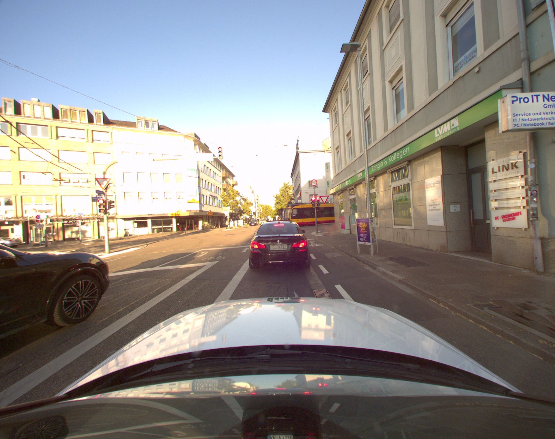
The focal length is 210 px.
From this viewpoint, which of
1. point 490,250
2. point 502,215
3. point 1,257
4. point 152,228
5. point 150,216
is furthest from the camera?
point 152,228

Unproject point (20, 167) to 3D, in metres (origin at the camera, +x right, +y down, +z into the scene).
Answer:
(-34.05, -6.57, 27.14)

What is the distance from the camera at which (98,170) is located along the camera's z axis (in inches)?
1197

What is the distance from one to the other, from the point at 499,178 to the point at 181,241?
18.0m

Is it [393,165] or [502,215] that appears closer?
[502,215]

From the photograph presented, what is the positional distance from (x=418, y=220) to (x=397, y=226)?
1.40m

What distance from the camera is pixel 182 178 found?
35.1 m

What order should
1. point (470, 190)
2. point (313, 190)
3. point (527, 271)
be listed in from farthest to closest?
point (313, 190)
point (470, 190)
point (527, 271)

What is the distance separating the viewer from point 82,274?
3376mm

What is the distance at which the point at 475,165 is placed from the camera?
6.15 metres

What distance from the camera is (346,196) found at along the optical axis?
15497mm

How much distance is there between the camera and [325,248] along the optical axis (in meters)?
9.55

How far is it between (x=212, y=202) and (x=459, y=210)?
146 ft

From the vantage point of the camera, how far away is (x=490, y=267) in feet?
15.1

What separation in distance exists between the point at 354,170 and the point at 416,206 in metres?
6.59

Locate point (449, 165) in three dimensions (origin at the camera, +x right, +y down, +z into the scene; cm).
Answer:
(519, -161, 641)

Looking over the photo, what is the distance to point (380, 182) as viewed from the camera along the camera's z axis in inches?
402

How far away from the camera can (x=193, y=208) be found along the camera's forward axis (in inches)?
1425

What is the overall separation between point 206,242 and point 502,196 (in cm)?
1437

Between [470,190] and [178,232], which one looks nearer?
[470,190]

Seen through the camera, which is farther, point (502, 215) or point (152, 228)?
point (152, 228)

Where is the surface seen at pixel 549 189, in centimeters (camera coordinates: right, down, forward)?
(507, -53, 393)

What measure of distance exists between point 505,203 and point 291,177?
72.2 m
